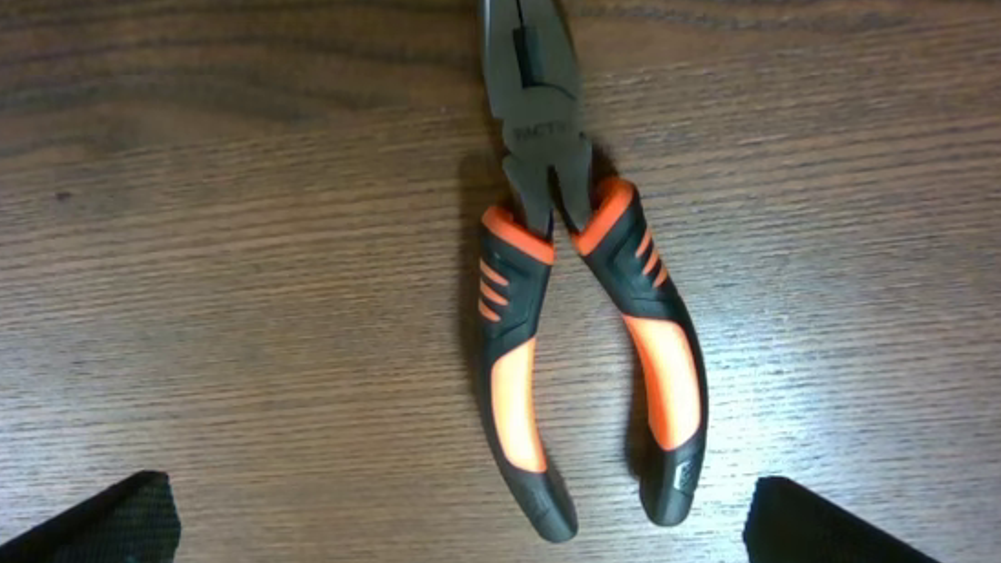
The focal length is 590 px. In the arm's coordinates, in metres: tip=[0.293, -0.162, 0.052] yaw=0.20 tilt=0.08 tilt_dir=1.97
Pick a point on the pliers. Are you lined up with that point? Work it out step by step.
Pliers: at (528, 55)
Where the gripper would land: (465, 341)
Gap right in the image ~ 0.013 m
Gap up in the image ~ 0.069 m
Image right, in the arm's axes = (cos(yaw), sin(yaw)) = (cos(0.20), sin(0.20)) = (0.980, 0.199)
Image up, in the arm's axes = (-sin(yaw), cos(yaw)) = (-0.199, 0.980)
Move = gap right * image right + gap up * image up = 0.013 * (0.980, 0.199) + 0.069 * (-0.199, 0.980) = (-0.001, 0.070) m
Goal = tip + move = (0.293, -0.162) + (-0.001, 0.070) = (0.292, -0.092) m
Distance to move = sqrt((-0.001)**2 + 0.070**2) = 0.070 m
Lined up (within 0.02 m)? 0.070 >= 0.02, so no
